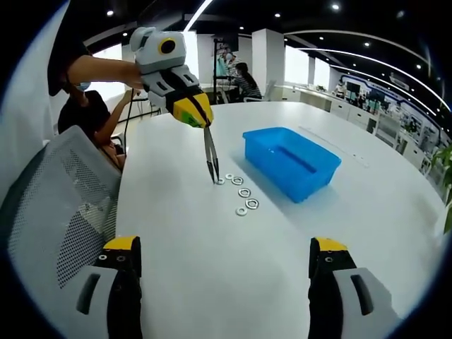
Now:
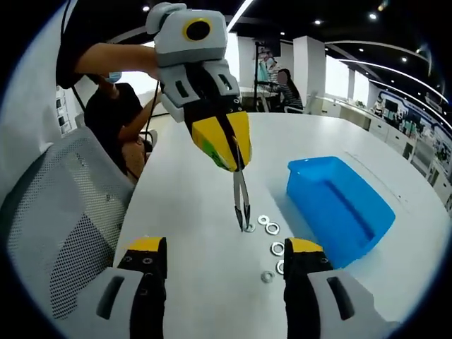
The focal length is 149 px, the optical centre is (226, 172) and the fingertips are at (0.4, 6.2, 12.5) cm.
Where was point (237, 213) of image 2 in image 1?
[209, 166]
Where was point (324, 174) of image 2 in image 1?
[276, 142]
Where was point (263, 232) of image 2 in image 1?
[230, 183]
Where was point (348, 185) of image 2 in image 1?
[297, 146]
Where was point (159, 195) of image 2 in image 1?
[144, 176]
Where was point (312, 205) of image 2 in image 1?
[265, 160]
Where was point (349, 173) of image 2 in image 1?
[296, 137]
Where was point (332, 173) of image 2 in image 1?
[283, 140]
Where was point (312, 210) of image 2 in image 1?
[266, 163]
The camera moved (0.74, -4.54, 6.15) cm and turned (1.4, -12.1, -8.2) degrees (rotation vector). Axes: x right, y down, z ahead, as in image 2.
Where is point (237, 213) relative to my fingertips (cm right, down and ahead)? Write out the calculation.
Match in image 1: (209, 166)
Lens distortion: small
Without the rotation = (209, 166) rotated by (-1.4, 12.1, 8.2) degrees = (241, 170)
Shift in y = 170 - 213 = -43 px
Pixels from centre = 170 - 172 = -2 px
Depth = (focal length · move down - pixels from centre · move ahead) / shift = (149 · (-4.54) - (-2) · 6.15) / (-43) = (-676.46 - (-12.3)) / (-43) = -664.16 / (-43) = 15.4 cm
Right of the camera ≈ 1.1 cm
Down from the camera ≈ 4.4 cm
From the fingertips = (right, down, depth) - fingertips = (1.1, 4.4, 15.4) - (0.4, 6.2, 12.5) = (0.7, -1.8, 2.9) cm
Would the fingertips close on that exact spot? no
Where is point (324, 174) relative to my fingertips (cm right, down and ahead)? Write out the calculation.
Match in image 1: (276, 142)
Lens distortion: too large to triangulate
Depth by eye ≈ 23.7 cm
Right of the camera ≈ 18.3 cm
Down from the camera ≈ 0.4 cm
From the fingertips = (right, down, depth) - fingertips = (18.3, 0.4, 23.7) - (0.4, 6.2, 12.5) = (17.9, -5.8, 11.2) cm
Would the fingertips close on that exact spot? no
